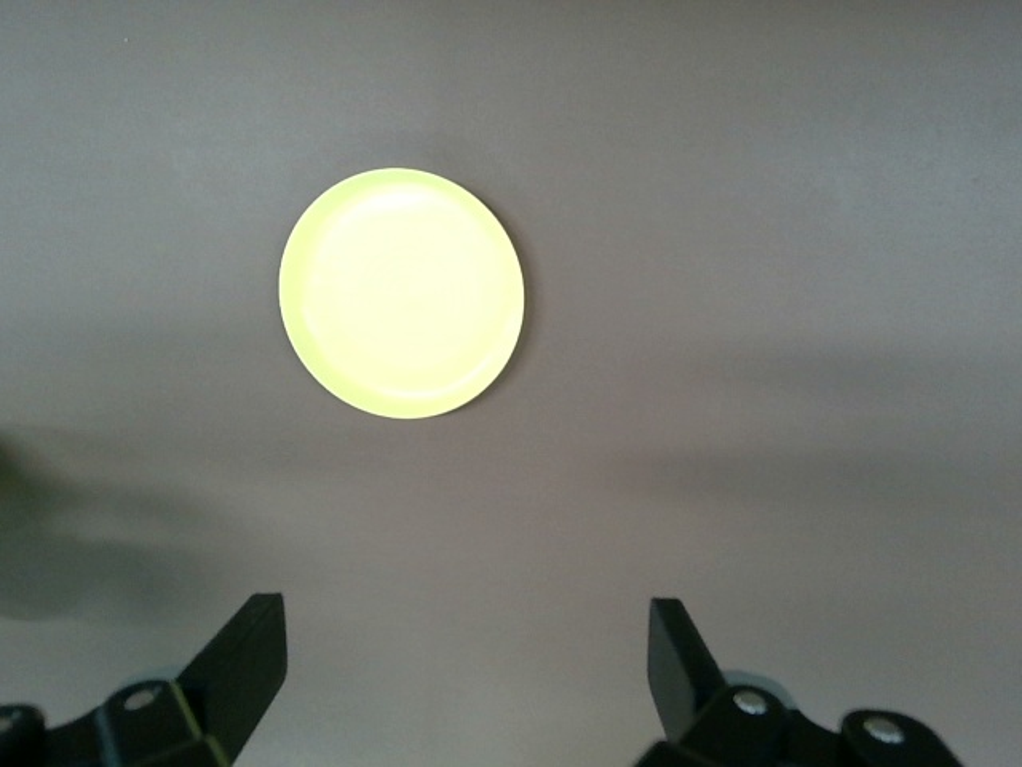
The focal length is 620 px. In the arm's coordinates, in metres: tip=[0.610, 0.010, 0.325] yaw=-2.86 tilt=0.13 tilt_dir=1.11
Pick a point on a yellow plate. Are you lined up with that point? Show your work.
Yellow plate: pixel (401, 296)
Going straight down, the gripper lands at: (532, 375)
Error right in the picture ≈ -0.099 m
Error up in the picture ≈ 0.062 m
Picture right, in the arm's axes = (cos(yaw), sin(yaw)) = (cos(-2.86), sin(-2.86)) = (-0.961, -0.278)
Picture up, in the arm's axes = (-sin(yaw), cos(yaw)) = (0.278, -0.961)
Move = error right * picture right + error up * picture up = -0.099 * (-0.961, -0.278) + 0.062 * (0.278, -0.961) = (0.112, -0.032) m
New position = tip + move = (0.610, 0.010) + (0.112, -0.032) = (0.722, -0.022) m
Length of the move = sqrt(0.112^2 + (-0.032)^2) = 0.116 m
Lined up (within 0.02 m)? 0.116 >= 0.02, so no
